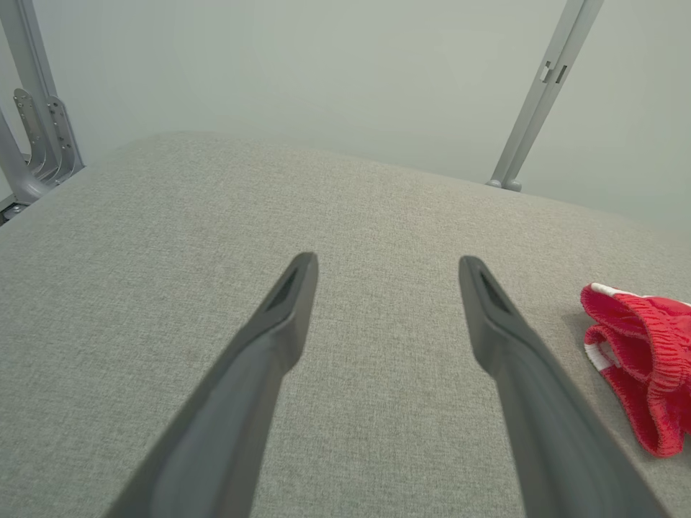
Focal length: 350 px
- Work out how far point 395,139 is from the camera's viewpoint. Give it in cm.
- 72.0 centimeters
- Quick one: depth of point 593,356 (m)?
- 0.251 meters
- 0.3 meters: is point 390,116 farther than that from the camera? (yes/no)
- yes
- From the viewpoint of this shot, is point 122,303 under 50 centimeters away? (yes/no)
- yes
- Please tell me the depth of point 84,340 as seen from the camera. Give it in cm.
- 22.3 centimeters
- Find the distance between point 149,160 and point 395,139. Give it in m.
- 0.481 meters
